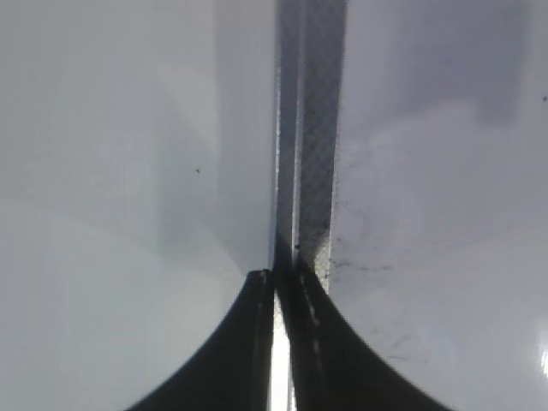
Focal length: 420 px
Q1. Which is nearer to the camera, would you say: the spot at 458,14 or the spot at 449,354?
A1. the spot at 458,14

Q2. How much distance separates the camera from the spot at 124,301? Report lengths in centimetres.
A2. ~15.0cm

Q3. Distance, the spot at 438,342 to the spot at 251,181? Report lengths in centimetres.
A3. ~8.9cm

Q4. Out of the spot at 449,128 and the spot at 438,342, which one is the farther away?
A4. the spot at 438,342

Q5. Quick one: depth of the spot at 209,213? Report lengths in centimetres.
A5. ~14.1cm

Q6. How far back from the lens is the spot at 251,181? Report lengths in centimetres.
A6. ~13.8cm

